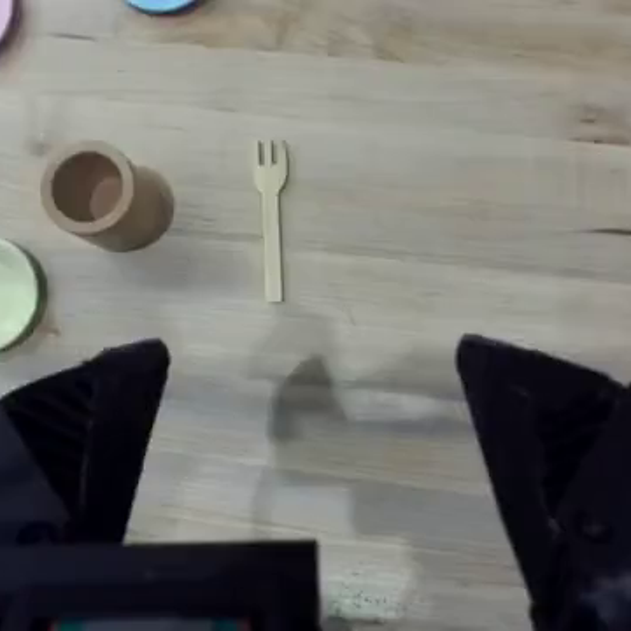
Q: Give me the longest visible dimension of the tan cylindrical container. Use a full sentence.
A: A ruler laid along the tan cylindrical container would read about 0.082 metres.
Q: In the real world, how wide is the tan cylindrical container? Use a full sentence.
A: The real-world width of the tan cylindrical container is close to 0.054 metres.
